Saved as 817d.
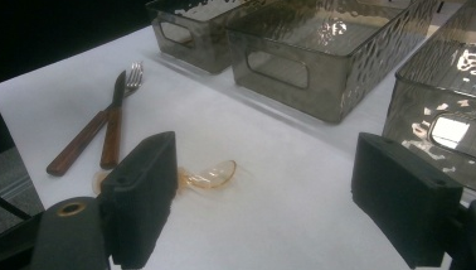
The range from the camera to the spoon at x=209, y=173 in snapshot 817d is 0.25 m.
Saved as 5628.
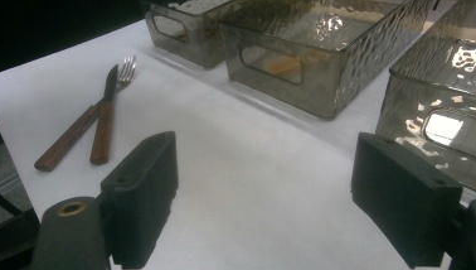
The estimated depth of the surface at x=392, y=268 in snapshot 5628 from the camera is 0.17 m.
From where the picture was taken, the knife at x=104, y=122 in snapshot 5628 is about 0.31 m away.
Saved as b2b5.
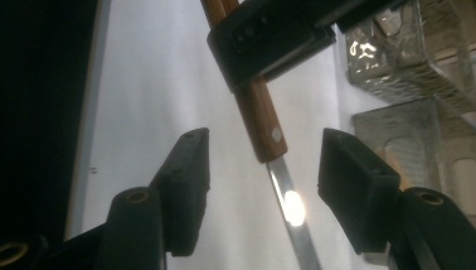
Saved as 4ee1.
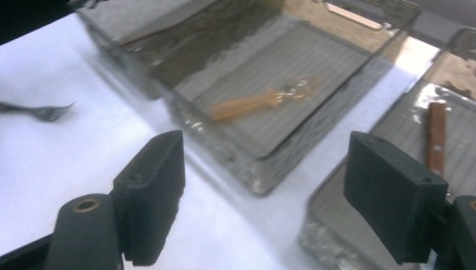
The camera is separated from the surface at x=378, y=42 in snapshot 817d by 0.26 m.
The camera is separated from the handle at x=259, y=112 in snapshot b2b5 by 0.11 m.
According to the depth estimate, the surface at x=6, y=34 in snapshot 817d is 0.90 m from the camera.
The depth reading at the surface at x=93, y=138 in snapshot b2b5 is 0.13 m.
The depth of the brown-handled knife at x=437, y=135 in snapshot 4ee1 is 0.28 m.
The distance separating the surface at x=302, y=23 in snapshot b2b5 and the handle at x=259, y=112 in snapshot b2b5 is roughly 0.04 m.
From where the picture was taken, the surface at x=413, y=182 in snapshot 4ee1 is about 0.07 m away.
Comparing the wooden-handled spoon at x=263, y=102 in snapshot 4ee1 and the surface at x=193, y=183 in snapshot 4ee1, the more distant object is the wooden-handled spoon at x=263, y=102 in snapshot 4ee1.
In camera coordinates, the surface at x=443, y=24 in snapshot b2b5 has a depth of 0.44 m.
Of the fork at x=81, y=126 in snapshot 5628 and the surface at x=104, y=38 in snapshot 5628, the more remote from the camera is the surface at x=104, y=38 in snapshot 5628.
